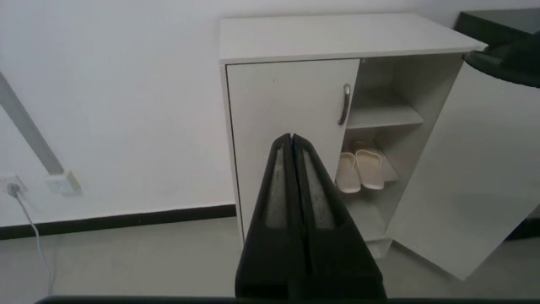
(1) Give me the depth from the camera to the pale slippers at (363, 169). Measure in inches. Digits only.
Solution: 30.2
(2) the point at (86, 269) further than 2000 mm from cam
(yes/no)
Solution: no
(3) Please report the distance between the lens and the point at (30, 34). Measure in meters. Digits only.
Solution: 0.572
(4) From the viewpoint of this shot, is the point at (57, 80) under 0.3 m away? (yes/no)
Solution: no
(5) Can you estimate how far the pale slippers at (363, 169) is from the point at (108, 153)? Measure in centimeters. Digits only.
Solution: 72.3
